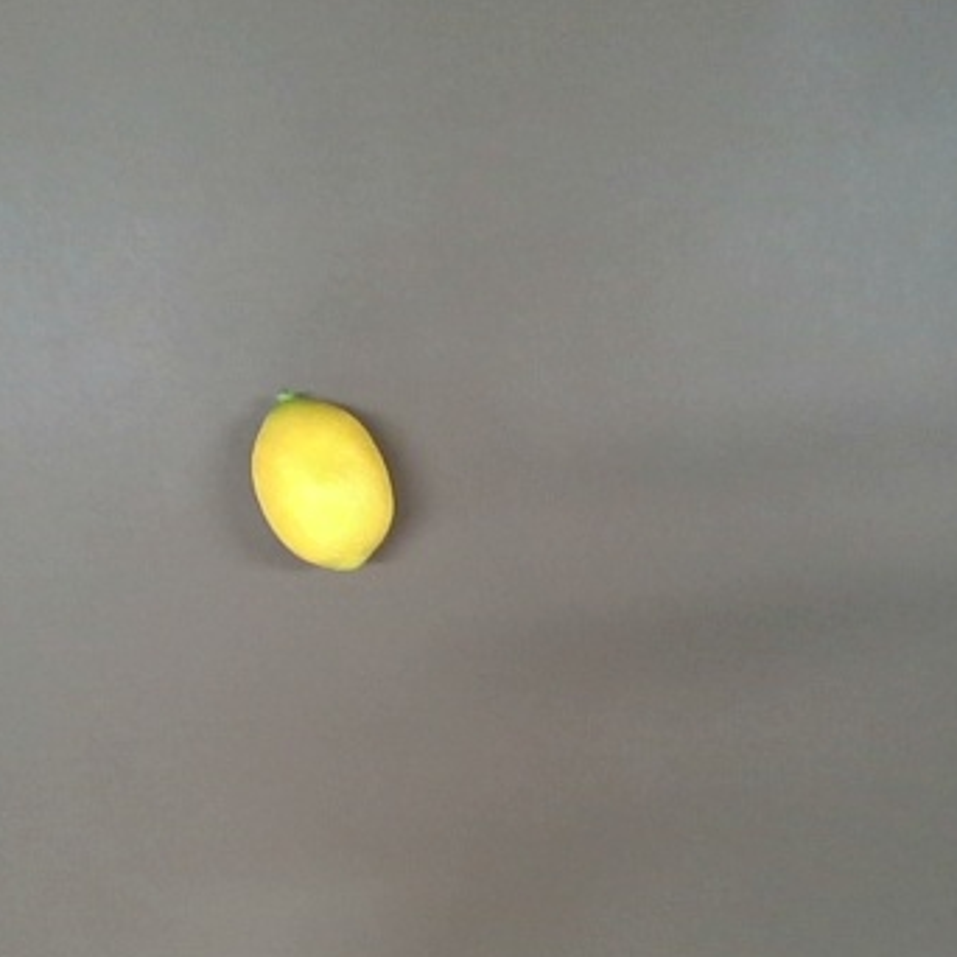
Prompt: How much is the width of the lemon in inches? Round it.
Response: 3 in, roughly.

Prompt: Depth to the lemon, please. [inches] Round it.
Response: The depth is 21 in.

